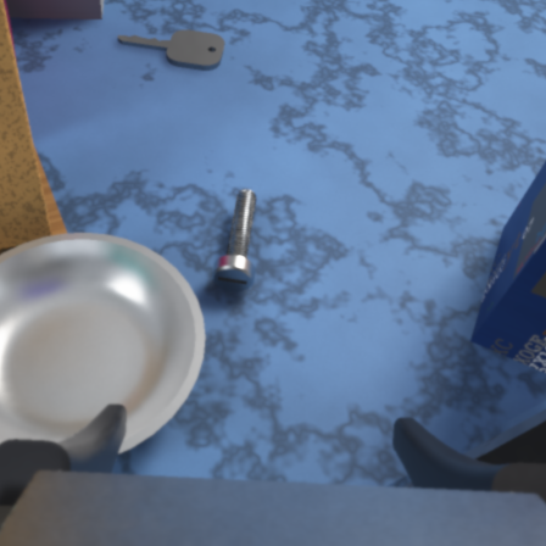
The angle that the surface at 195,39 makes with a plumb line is 90°.
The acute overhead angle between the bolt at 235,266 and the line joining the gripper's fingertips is 84°.
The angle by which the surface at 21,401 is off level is 6°.
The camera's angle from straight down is 37°.
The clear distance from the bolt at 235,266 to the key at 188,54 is 4 inches.
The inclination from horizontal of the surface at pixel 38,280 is 43°.
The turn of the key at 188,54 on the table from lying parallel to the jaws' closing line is 7°.
